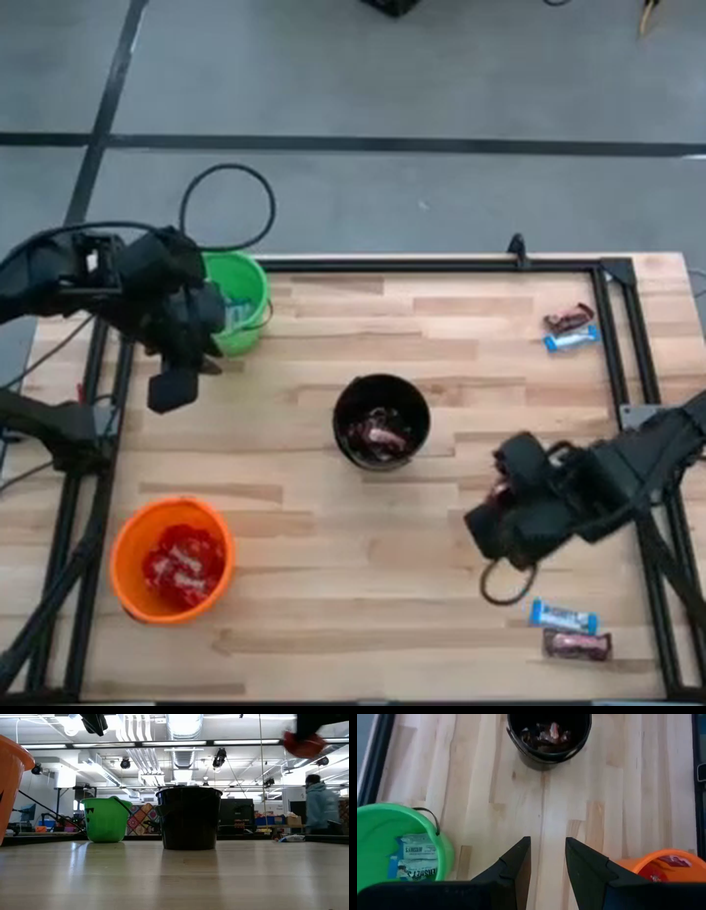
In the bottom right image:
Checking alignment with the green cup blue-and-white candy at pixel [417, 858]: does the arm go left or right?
left
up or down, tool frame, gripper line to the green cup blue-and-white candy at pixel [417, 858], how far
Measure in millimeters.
127 mm down
